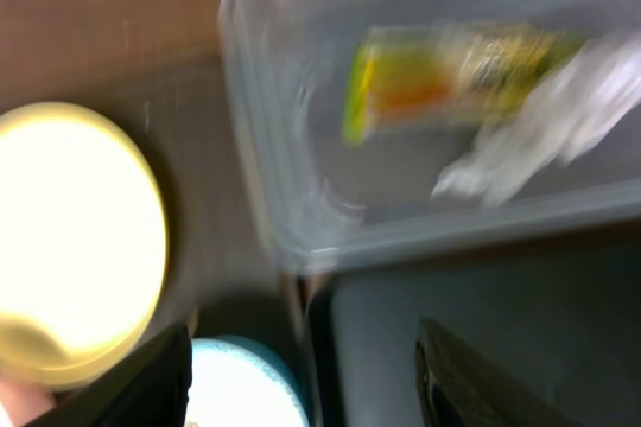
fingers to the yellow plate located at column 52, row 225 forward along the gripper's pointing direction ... 185 millimetres
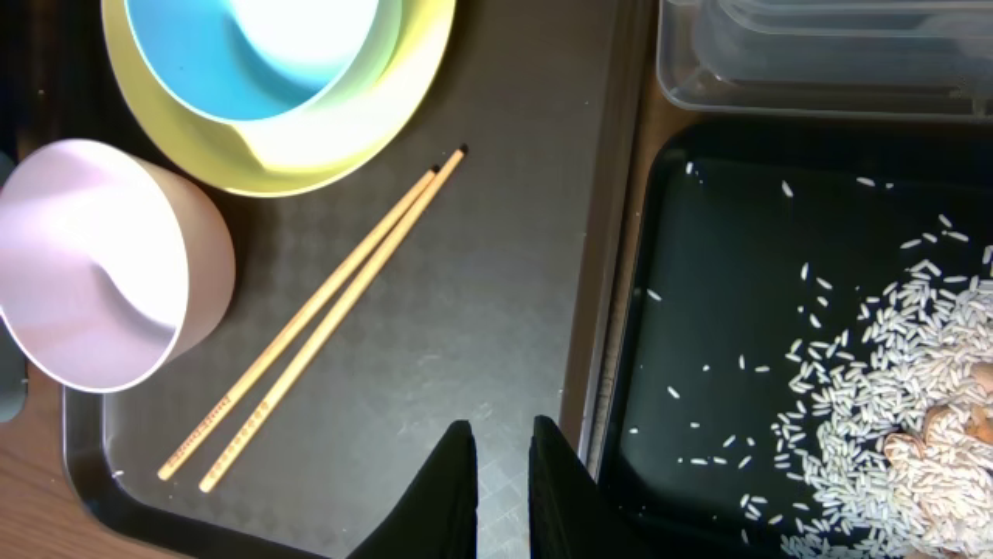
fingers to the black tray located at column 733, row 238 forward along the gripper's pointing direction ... 131 millimetres
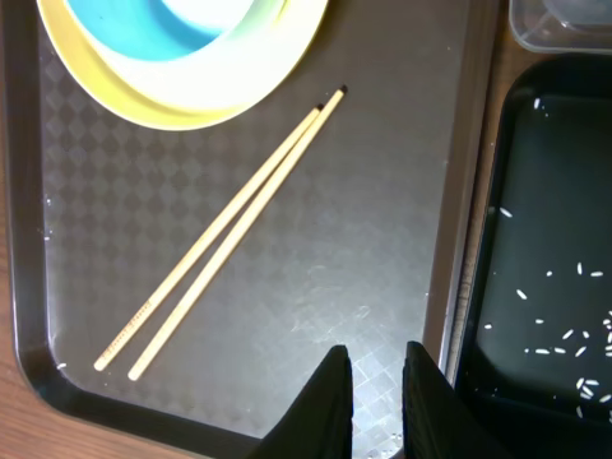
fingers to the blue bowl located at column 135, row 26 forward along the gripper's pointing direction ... 177 millimetres
